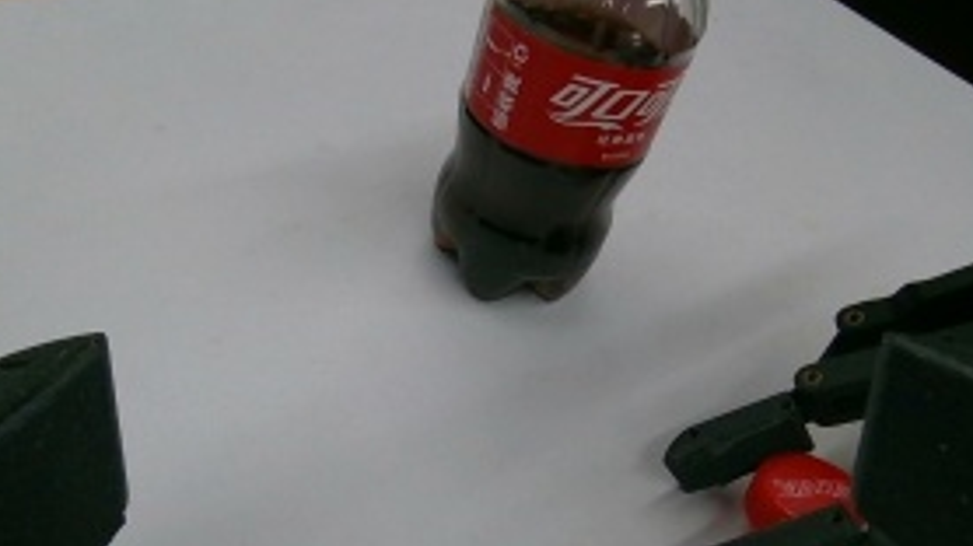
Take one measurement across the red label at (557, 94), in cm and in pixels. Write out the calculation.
True size ≈ 5.4 cm
Edges: (475, 69), (655, 125)
Apparent size = √((655 − 475)² + (125 − 69)²) = 189 px
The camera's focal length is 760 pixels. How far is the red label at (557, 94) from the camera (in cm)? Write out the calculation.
Depth = focal length × true size ÷ apparent size = 760 × 5.4 ÷ 189 = 21.7 cm
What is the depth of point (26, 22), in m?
0.323
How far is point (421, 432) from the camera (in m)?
0.231
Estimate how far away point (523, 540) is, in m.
0.215
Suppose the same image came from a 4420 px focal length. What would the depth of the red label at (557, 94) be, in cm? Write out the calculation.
Depth = focal length × true size ÷ apparent size = 4420 × 5.4 ÷ 189 = 126.3 cm
